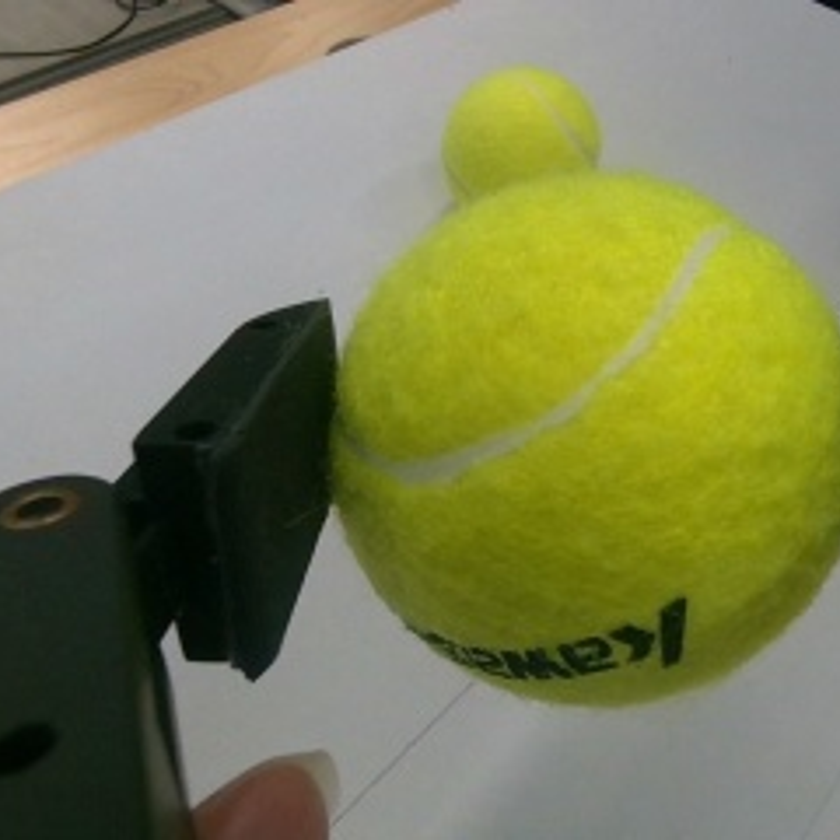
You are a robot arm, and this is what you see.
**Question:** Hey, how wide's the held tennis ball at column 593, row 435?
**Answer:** 0.067 meters.

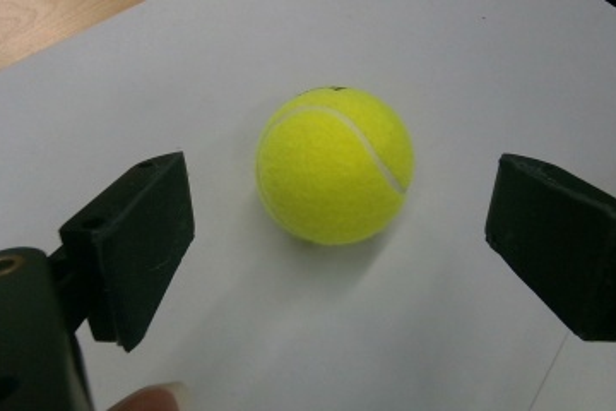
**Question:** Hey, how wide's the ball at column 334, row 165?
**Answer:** 0.062 meters.

